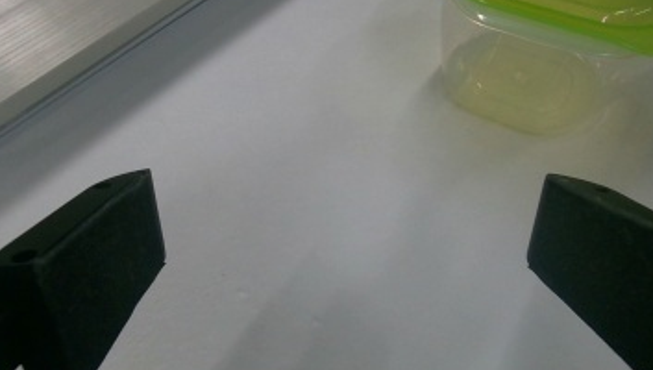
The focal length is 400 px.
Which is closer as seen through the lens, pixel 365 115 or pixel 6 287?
pixel 6 287

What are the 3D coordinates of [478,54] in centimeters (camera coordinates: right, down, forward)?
(7.7, -6.6, 20.7)

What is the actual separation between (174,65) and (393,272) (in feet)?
0.511

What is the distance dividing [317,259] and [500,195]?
0.254 ft

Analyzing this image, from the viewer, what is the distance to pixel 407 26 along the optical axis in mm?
223

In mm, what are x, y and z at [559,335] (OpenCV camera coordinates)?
(75, 49, 129)

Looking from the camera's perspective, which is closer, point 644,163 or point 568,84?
point 644,163

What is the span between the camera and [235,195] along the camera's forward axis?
0.163 metres

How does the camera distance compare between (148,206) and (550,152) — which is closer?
(148,206)

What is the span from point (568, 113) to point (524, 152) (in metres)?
0.034

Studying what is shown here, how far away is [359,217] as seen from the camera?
0.511 ft

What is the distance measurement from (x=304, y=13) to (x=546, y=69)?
132mm

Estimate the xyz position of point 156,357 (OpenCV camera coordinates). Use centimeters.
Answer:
(-5.6, 5.7, 12.7)

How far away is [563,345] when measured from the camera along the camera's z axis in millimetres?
127

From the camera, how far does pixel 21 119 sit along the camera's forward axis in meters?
0.187

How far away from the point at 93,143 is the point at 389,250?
5.58 inches

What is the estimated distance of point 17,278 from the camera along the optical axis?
2.32 inches

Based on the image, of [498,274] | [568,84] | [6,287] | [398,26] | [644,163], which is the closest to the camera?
[6,287]

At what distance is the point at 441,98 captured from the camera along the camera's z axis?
0.191 meters

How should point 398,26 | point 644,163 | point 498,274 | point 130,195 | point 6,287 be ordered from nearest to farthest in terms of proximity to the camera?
point 6,287 → point 130,195 → point 498,274 → point 644,163 → point 398,26

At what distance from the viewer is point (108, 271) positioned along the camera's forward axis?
0.249 ft

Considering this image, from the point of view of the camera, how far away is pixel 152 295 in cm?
14.0

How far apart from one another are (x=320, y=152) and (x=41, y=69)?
0.143 metres
